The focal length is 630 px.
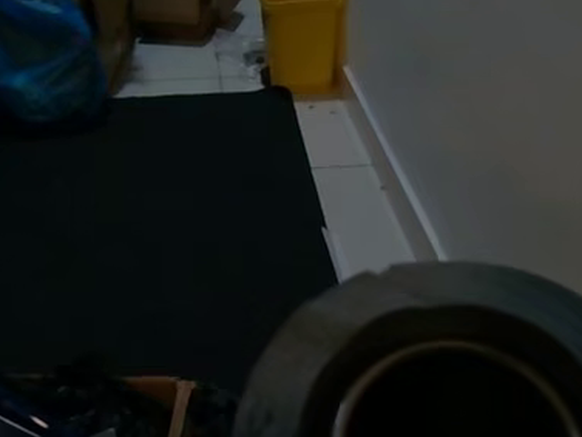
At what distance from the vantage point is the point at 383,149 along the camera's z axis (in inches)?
55.78

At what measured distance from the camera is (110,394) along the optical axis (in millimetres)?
754

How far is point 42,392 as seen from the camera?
0.736 meters

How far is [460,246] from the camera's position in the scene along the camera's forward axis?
1.030m

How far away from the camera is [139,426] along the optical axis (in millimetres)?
743

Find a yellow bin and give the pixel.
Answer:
(300,33)

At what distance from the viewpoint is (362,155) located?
1.565 meters

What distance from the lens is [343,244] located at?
127.9cm
